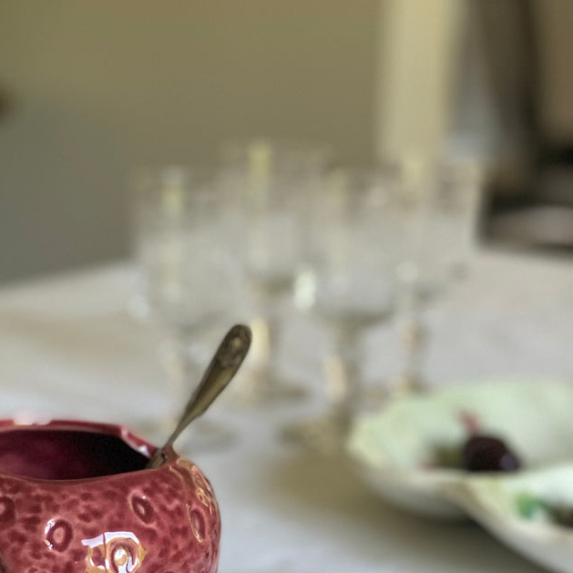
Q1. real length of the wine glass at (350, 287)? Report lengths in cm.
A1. 14

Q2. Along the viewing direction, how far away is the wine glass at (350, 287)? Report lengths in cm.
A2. 97

